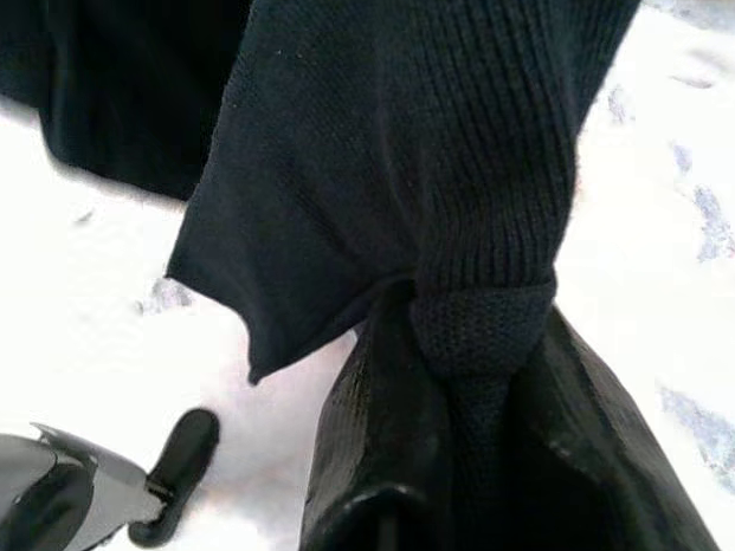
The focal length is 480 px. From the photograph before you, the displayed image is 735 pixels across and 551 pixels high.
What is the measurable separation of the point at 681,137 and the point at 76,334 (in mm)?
1076

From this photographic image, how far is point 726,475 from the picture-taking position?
0.686 metres

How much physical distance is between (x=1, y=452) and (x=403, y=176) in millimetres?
390

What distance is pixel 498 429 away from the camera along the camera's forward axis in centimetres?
6.1

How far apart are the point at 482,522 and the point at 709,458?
0.829 m

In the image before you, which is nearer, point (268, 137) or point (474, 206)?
point (474, 206)

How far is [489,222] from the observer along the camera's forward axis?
60mm

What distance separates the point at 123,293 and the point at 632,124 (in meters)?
0.925

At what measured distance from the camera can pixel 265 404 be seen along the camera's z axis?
71.1 cm

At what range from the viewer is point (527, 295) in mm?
59

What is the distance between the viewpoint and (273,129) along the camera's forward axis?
0.098m

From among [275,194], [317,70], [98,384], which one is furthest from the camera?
[98,384]

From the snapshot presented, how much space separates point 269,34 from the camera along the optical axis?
0.287 ft

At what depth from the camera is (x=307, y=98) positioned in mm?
88

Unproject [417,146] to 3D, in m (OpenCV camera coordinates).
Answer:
(0.007, -0.018, 0.065)

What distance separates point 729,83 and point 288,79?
1.086m

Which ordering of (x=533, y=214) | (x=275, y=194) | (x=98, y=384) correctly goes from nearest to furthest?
1. (x=533, y=214)
2. (x=275, y=194)
3. (x=98, y=384)

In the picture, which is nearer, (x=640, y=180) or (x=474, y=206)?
(x=474, y=206)

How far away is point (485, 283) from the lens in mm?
60

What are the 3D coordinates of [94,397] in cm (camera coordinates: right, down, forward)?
(-41.1, 18.4, 72.2)

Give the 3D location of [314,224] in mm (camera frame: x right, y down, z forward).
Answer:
(-12, -12, 110)
